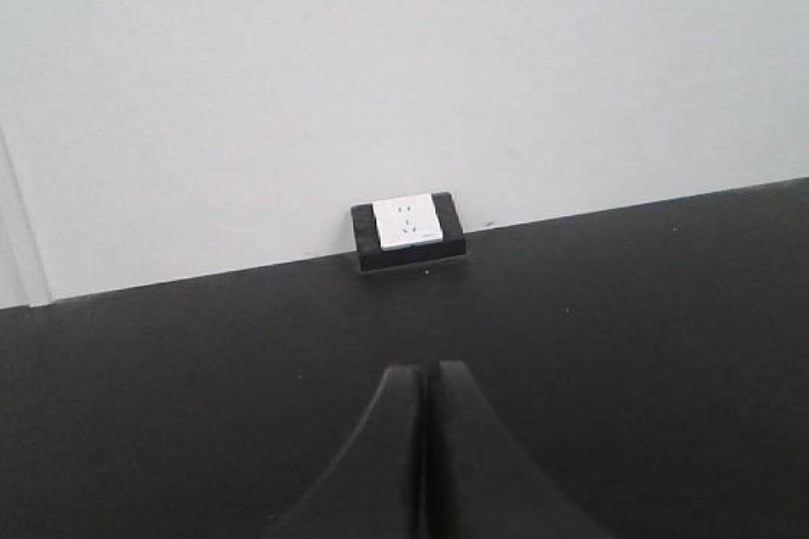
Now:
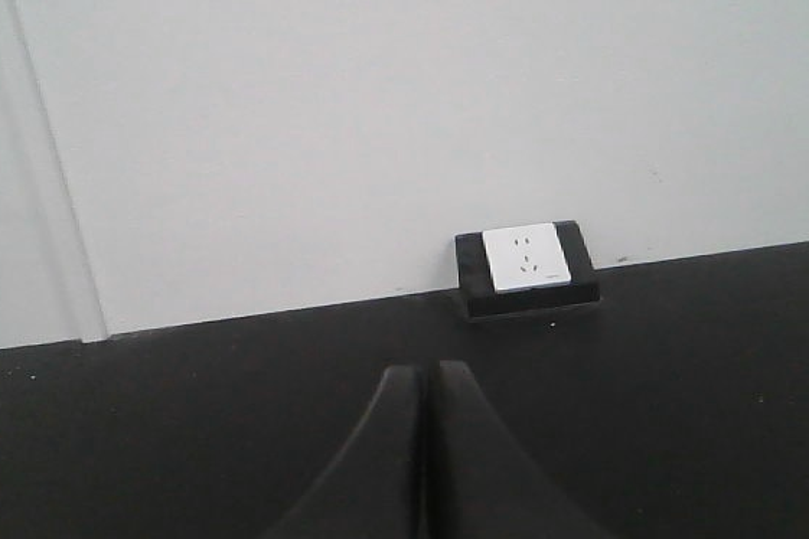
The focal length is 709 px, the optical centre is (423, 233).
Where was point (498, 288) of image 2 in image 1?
[384, 246]
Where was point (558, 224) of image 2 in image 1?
[435, 195]
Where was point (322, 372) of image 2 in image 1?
[238, 315]
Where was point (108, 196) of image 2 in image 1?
[51, 180]
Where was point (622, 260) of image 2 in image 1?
[489, 224]
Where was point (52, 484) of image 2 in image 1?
[17, 400]
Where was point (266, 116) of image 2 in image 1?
[186, 109]
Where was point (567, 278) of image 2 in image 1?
[439, 236]
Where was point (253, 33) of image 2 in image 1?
[172, 41]
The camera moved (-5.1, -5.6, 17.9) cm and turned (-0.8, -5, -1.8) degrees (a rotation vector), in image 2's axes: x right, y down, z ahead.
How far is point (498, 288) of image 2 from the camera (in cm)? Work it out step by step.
In image 1: (384, 246)
Lens distortion: small
With the camera's turn undone = (384, 246) rotated by (0.8, 5, 1.8) degrees = (446, 236)
Disparity in x = 446 - 498 = -52 px
Pixels from centre = 446 - 423 = 23 px
Depth = (focal length * move right - pixels from centre * move ahead) / disparity = (709 * (-5.1) - 23 * 17.9) / (-52) = (-3615.9 - 411.7) / (-52) = -4027.6 / (-52) = 77.5 cm
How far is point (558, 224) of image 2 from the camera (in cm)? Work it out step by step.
In image 1: (435, 195)
Lens distortion: small
With the camera's turn undone = (435, 195) rotated by (0.8, 5, 1.8) degrees = (499, 186)
Disparity in x = 499 - 558 = -59 px
Pixels from centre = 499 - 423 = 76 px
Depth = (focal length * move right - pixels from centre * move ahead) / disparity = (709 * (-5.1) - 76 * 17.9) / (-59) = (-3615.9 - 1360.4) / (-59) = -4976.3 / (-59) = 84.3 cm
